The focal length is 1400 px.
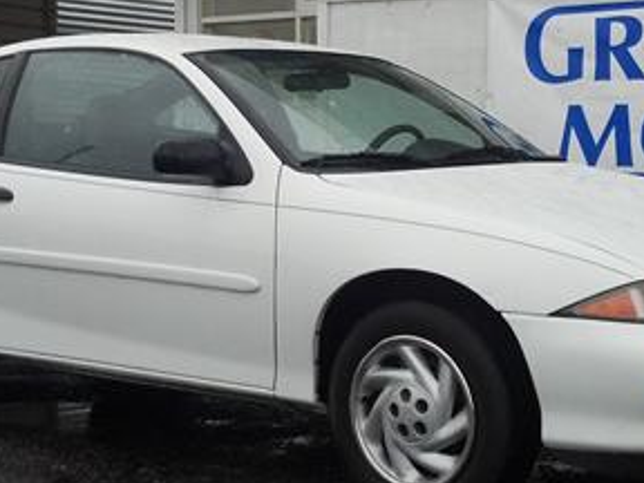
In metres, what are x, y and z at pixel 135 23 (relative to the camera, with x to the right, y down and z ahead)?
(-1.83, -2.15, 13.86)

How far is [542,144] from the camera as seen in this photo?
691 centimetres

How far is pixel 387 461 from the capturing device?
414 centimetres

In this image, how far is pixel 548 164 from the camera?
495 cm

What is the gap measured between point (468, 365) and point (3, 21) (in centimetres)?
1554

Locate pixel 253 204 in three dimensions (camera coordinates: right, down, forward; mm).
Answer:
(-213, -116, 4406)

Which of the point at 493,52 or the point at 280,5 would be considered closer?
the point at 493,52

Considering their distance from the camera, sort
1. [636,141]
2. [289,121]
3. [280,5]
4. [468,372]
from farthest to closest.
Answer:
[280,5] > [636,141] > [289,121] > [468,372]

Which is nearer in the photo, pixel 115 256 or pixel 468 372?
pixel 468 372

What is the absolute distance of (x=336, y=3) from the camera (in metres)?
7.72

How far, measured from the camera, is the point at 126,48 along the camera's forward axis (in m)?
5.14

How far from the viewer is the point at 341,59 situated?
17.6 ft

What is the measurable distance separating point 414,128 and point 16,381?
8.22 feet

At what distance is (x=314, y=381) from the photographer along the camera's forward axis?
4328 mm

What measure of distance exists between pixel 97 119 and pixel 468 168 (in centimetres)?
138

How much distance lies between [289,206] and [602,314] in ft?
3.58

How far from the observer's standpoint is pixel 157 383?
469 cm

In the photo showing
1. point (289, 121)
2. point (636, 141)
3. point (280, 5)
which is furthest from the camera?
point (280, 5)

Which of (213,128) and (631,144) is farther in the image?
(631,144)

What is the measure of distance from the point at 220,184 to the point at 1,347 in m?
1.24

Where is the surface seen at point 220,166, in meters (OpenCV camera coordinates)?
(-0.32, -0.24, 4.44)

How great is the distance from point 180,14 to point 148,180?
7322 millimetres

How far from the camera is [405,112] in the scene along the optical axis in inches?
201
